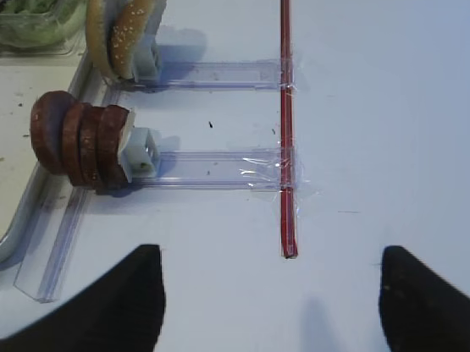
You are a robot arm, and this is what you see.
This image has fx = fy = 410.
how far forward must the claw go to be level with the red strip
[1] 264 mm
[2] 60 mm
[3] 99 mm
[4] 161 mm
Answer: [4] 161 mm
To grab the red strip, do I steer left or right?
[1] left
[2] right
Answer: [2] right
